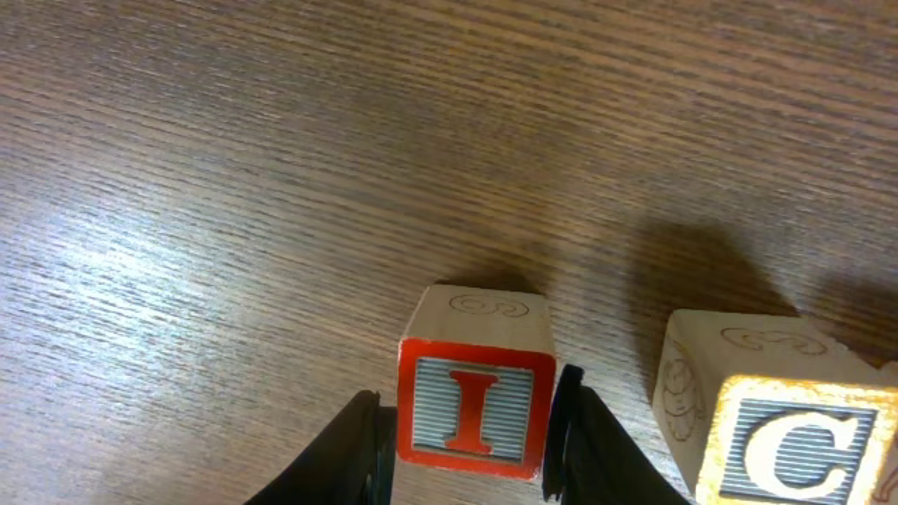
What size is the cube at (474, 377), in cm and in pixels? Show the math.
True span ≈ 4.0 cm
Opposite edges: (463, 468), (486, 289)
Span in the image = √((486 − 463)² + (468 − 289)²) = 180 px
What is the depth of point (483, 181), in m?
0.11
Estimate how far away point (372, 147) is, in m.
0.11
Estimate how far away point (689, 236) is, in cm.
10.4
